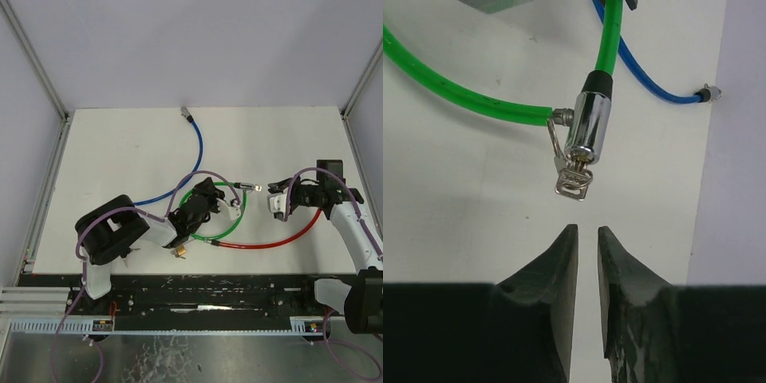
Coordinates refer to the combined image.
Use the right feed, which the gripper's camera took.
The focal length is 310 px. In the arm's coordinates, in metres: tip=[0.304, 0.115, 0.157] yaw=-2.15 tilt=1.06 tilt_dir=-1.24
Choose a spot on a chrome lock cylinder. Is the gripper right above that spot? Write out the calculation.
Chrome lock cylinder: pixel (589, 127)
Spot straight below the gripper: (448, 203)
Error right in the image ≈ 0.028 m
Error up in the image ≈ 0.053 m
Image right, in the arm's axes = (cos(yaw), sin(yaw)) = (cos(-2.15), sin(-2.15)) = (-0.547, -0.837)
Image up, in the arm's axes = (-sin(yaw), cos(yaw)) = (0.837, -0.547)
Move = error right × image right + error up × image up = 0.028 × (-0.547, -0.837) + 0.053 × (0.837, -0.547) = (0.029, -0.052) m
New position = tip + move = (0.304, 0.115) + (0.029, -0.052) = (0.333, 0.063) m
Length of the move = √(0.029² + (-0.052)²) = 0.060 m
Lined up (within 0.02 m)? 0.060 ≥ 0.02, so no
